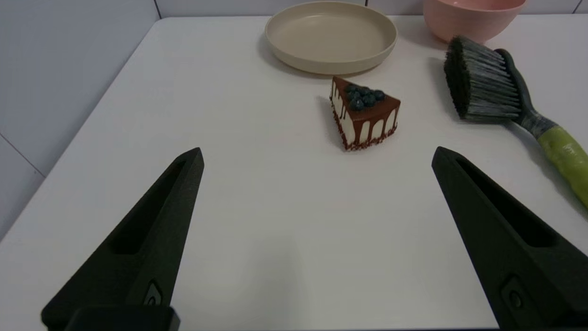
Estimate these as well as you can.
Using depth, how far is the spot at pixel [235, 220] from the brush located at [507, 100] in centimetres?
34.0 cm.
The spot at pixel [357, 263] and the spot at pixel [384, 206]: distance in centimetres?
6.8 cm.
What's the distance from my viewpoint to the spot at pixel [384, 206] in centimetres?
29.6 cm.
